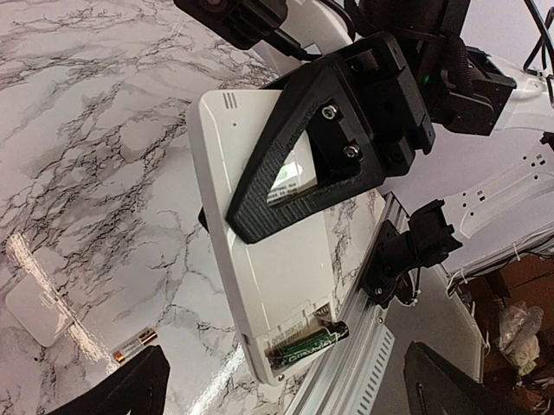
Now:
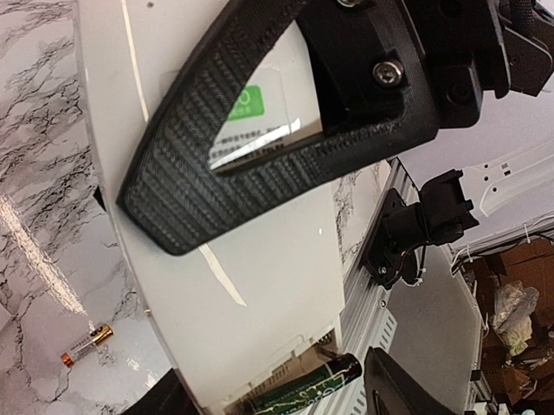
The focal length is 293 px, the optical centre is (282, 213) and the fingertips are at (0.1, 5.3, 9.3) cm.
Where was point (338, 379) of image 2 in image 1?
[333, 335]
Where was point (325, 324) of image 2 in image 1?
[323, 296]
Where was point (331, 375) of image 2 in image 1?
[329, 333]
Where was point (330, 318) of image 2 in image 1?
[326, 293]
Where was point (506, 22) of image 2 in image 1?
[451, 87]
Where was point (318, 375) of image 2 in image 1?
[320, 333]
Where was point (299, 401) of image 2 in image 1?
[309, 348]
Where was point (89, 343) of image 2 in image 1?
[138, 343]
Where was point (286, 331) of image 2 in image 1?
[299, 298]
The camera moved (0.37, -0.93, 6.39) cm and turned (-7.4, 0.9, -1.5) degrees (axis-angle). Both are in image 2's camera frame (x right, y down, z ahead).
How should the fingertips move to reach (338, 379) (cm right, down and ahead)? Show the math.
Match in image 1: (333, 335)
Lens distortion: too large to triangulate
Depth by eye ≈ 8.5 cm
Right of the camera ≈ 1.8 cm
Down from the camera ≈ 5.4 cm
From the fingertips = (right, down, depth) - fingertips = (1.8, 5.4, 8.5) - (0.1, 5.3, 9.3) = (1.7, 0.1, -0.8) cm
Between the fingers? yes
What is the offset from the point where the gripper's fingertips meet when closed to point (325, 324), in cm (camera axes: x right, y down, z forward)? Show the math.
Match in image 1: (323, 296)
Lens distortion: small
Without the rotation = (323, 296) rotated by (7.4, -0.9, 1.5) degrees = (316, 257)
Parallax in y = 257 - 324 = -67 px
Pixels from centre = 257 - 213 = 44 px
Depth = (focal length · move down - pixels from centre · move ahead) / parallax = (293 · (-0.93) - 44 · 6.39) / (-67) = (-272.49 - 281.16) / (-67) = -553.65 / (-67) = 8.3 cm
Right of the camera ≈ 1.3 cm
Down from the camera ≈ 3.3 cm
From the fingertips = (right, down, depth) - fingertips = (1.3, 3.3, 8.3) - (0.1, 5.3, 9.3) = (1.2, -2.0, -1.0) cm
Between the fingers? no
